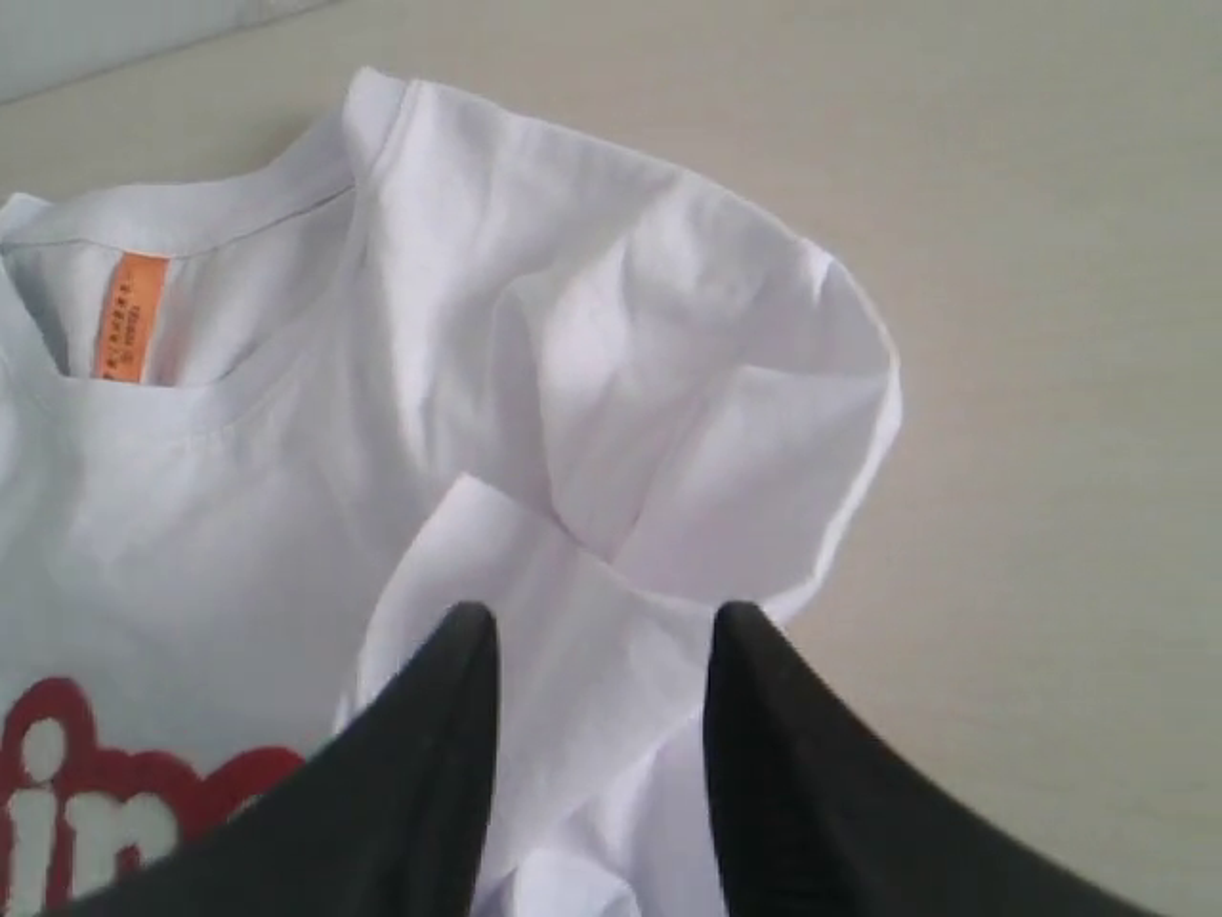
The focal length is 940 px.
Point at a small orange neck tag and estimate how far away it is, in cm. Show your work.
Position in the image: (128, 316)
Opposite edges: (113, 379), (144, 256)
Apparent size = √((144 − 113)² + (379 − 256)²) = 127 px
Real size ≈ 4.5 cm
Distance from the camera = focal length × real size ÷ apparent size = 940 × 4.5 ÷ 127 = 33.3 cm
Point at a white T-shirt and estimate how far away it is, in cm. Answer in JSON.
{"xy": [472, 352], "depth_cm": 25.2}
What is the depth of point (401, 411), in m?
0.250
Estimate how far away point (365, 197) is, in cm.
27.3
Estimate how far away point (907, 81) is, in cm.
23.6
